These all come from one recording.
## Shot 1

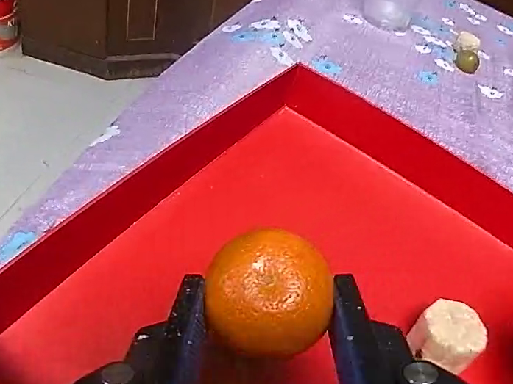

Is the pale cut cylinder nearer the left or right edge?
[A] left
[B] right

[B]

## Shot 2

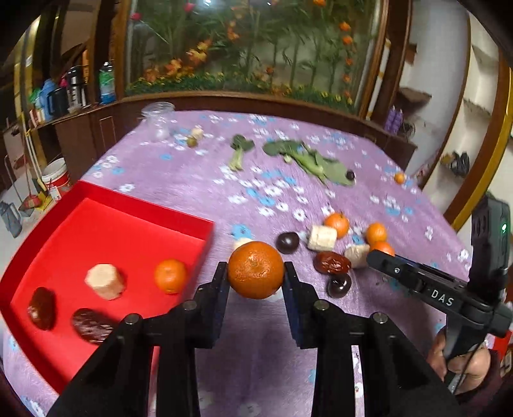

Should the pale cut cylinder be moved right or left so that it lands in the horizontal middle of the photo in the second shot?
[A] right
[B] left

[A]

